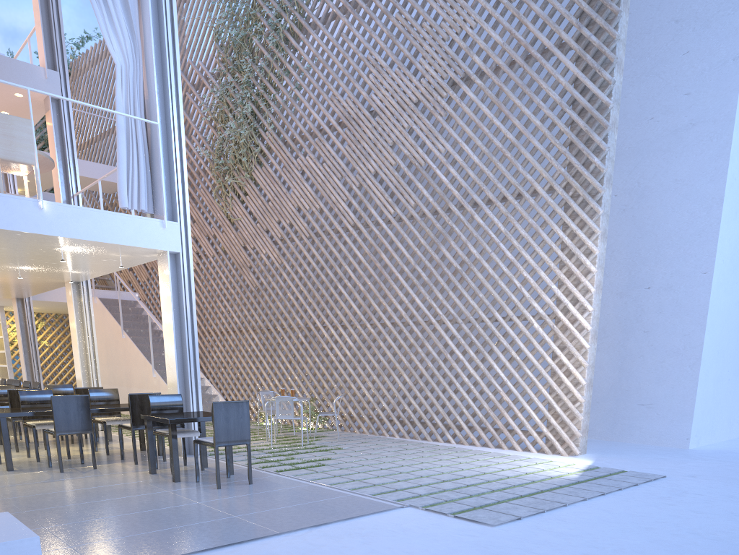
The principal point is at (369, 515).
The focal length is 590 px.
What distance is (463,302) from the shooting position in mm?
5623

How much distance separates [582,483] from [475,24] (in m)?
3.15

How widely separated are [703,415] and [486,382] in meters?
1.88

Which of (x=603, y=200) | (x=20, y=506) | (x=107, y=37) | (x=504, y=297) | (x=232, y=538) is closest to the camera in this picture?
(x=232, y=538)

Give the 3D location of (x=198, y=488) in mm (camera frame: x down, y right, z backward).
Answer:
(-138, -831, -2879)

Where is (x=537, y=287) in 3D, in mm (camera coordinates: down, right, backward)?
(-1499, 1102, -3899)

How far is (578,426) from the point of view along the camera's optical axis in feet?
13.1

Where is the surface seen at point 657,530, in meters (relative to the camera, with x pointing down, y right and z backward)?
(0.05, 1.08, -2.23)

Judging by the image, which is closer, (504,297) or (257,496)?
(257,496)

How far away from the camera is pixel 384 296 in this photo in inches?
189

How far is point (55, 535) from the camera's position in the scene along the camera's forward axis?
2.09 metres

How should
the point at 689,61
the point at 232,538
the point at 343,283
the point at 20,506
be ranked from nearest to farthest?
the point at 232,538 < the point at 20,506 < the point at 689,61 < the point at 343,283

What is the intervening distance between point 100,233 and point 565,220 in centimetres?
275

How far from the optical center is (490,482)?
10.1 ft

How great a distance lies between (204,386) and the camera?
21.0 ft

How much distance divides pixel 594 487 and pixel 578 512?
532 millimetres

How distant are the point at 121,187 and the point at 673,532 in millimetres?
3392

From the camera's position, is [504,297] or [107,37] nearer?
[107,37]

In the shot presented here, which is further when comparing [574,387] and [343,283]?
[343,283]

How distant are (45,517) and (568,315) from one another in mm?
3255

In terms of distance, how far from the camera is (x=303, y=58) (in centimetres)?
491

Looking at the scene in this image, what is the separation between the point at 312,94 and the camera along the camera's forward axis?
4842 mm

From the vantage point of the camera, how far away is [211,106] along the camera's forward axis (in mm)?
5778
